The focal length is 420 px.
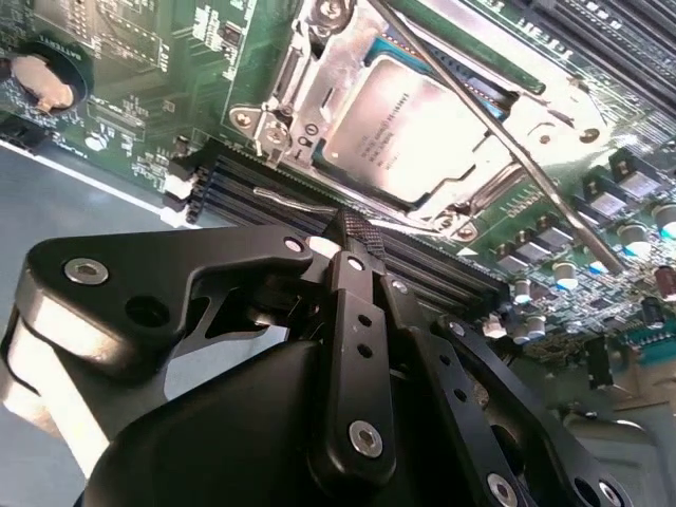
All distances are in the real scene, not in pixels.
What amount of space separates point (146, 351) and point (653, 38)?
0.13 m

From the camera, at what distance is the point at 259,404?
6.8 cm

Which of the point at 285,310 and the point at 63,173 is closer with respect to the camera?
the point at 285,310

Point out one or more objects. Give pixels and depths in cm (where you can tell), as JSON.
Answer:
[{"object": "green motherboard", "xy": [137, 64], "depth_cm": 13.5}, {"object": "thin wire lever", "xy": [540, 177]}, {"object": "cpu", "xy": [423, 132], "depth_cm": 12.4}]

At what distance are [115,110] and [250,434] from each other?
0.456ft

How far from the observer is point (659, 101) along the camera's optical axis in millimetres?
109

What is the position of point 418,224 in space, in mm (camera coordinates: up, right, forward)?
(11, 32, 164)

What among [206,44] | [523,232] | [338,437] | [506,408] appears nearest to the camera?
[338,437]

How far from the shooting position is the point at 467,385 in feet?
0.29

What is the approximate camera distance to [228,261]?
92mm

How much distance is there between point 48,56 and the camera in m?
0.14

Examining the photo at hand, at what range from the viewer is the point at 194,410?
2.40 inches

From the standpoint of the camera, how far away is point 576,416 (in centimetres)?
20.0

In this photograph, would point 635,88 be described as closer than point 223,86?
Yes

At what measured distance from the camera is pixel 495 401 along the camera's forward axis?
10.3 cm

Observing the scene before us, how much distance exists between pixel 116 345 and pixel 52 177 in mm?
145

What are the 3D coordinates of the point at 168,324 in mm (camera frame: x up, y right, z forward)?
(-12, -28, 69)

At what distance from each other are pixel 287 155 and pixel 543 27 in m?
0.08
